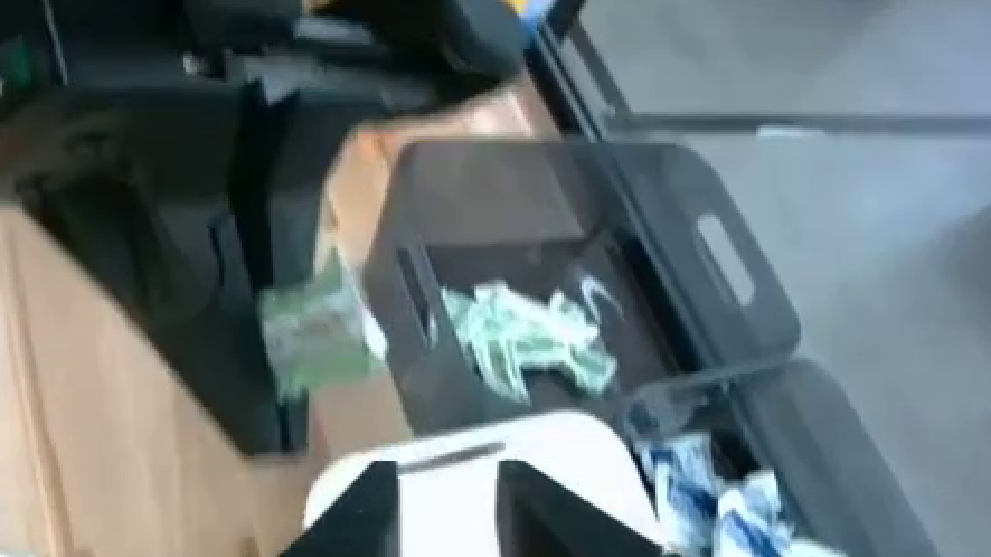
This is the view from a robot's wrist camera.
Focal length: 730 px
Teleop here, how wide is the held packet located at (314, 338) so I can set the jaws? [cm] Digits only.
2.3
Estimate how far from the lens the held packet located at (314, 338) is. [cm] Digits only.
15.3
